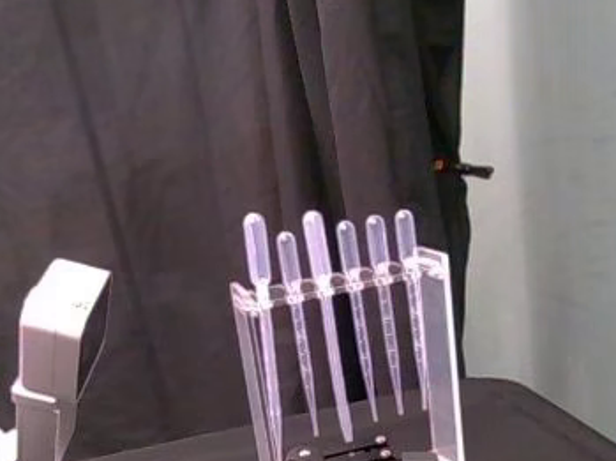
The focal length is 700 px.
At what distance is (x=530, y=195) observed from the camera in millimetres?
1178

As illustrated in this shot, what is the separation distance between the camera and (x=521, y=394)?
704 millimetres

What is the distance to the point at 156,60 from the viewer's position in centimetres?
111.3

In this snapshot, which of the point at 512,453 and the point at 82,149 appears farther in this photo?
the point at 82,149

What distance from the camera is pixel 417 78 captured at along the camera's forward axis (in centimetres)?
87.5

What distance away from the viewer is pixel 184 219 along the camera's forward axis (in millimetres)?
1153

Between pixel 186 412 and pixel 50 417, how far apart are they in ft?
3.18

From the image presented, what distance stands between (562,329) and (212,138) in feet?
2.11

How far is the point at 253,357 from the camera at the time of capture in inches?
19.48

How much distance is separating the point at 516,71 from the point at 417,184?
1.326ft

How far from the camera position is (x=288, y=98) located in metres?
0.98

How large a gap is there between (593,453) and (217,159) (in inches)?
29.31

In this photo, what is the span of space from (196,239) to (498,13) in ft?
2.02

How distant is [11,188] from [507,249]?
86.7 cm

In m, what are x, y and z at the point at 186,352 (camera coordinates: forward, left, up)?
(1.185, 0.213, -0.212)

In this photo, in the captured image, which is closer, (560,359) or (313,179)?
(313,179)

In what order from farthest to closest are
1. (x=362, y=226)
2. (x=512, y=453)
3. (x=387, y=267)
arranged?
(x=362, y=226) → (x=512, y=453) → (x=387, y=267)

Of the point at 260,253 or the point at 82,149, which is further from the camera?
the point at 82,149

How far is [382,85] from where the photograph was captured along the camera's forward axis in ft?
2.77

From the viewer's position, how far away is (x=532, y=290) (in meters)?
1.22

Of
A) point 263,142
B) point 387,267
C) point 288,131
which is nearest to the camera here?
point 387,267

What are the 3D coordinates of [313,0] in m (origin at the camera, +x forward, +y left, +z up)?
(0.913, -0.004, 0.286)

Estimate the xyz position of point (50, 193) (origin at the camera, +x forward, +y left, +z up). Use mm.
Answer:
(1130, 424, 61)
